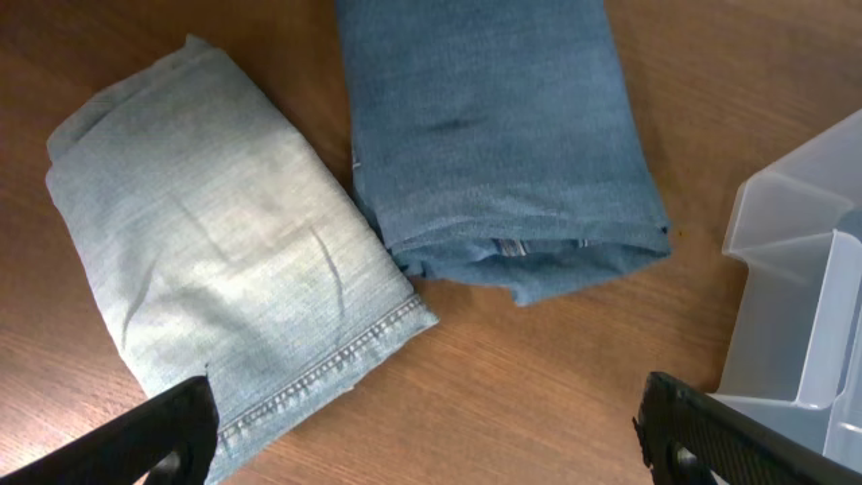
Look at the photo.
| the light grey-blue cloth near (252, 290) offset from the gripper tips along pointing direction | 6.1 inches |
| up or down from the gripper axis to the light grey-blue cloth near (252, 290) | Down |
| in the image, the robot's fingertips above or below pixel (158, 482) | Above |
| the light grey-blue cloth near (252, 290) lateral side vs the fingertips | Left |
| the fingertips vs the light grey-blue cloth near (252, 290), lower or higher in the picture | Lower |
